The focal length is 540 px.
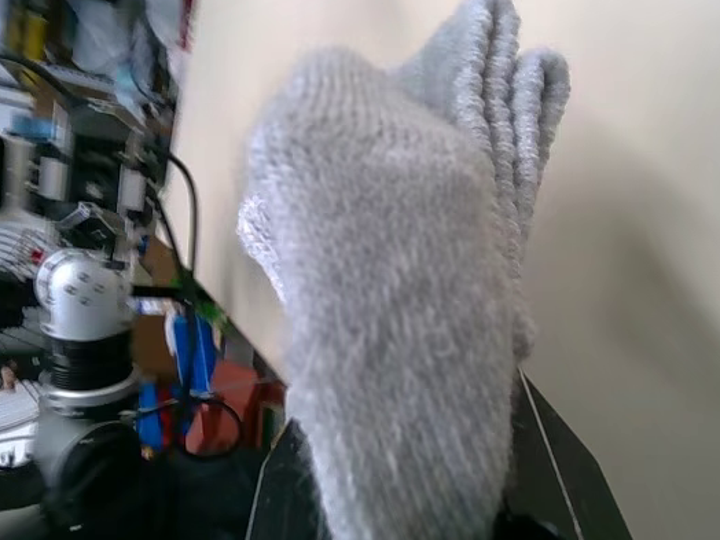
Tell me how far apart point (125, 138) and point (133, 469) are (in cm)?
26.1

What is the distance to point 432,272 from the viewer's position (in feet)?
0.195

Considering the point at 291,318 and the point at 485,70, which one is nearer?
the point at 291,318

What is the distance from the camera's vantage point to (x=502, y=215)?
7.6 cm

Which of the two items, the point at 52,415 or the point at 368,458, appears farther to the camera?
the point at 52,415

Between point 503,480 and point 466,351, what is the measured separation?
0.015m

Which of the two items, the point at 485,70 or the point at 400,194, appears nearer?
the point at 400,194

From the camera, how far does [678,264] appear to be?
14.9cm

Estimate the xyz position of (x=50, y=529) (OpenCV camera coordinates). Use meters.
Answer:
(-0.214, 0.180, 0.378)

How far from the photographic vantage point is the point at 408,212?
0.061 meters

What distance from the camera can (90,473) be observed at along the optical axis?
0.405 m

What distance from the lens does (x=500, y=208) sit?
0.251ft

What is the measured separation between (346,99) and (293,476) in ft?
0.148

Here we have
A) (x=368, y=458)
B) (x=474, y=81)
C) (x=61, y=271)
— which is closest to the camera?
(x=368, y=458)

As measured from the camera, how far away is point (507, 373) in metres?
0.063

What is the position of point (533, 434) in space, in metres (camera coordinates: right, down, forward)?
(0.021, 0.020, 0.065)

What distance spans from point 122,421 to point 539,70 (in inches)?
17.35

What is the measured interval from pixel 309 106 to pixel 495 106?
0.104 ft

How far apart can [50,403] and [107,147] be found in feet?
0.756

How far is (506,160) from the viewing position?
0.258ft

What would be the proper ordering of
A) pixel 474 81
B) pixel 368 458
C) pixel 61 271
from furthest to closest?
pixel 61 271 → pixel 474 81 → pixel 368 458

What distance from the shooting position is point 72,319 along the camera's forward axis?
0.400m

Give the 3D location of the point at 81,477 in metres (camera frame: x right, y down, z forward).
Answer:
(-0.205, 0.153, 0.403)
